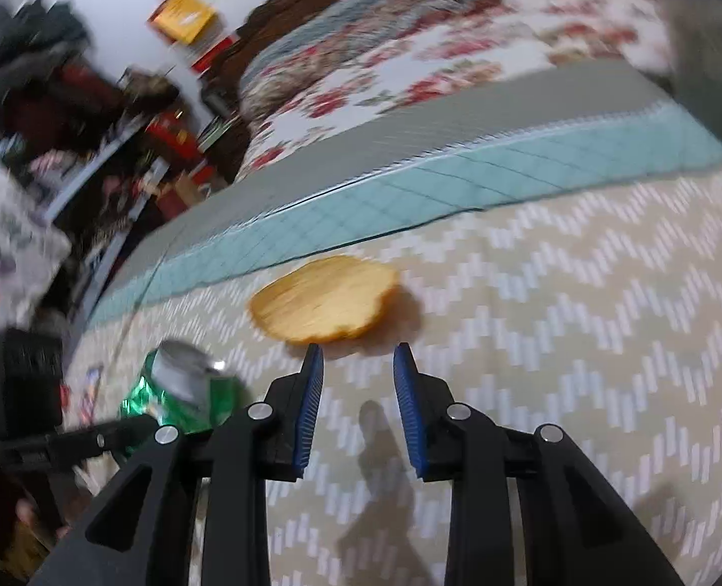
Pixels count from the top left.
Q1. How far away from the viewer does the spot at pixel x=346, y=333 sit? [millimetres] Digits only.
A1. 154

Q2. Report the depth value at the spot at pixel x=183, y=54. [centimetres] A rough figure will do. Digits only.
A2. 140

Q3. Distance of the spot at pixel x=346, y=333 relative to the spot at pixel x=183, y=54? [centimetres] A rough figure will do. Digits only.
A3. 242

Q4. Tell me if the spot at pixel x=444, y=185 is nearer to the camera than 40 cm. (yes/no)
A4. yes

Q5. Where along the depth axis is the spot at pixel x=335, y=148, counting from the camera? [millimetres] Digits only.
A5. 345

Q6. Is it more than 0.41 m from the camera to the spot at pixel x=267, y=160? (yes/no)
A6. yes

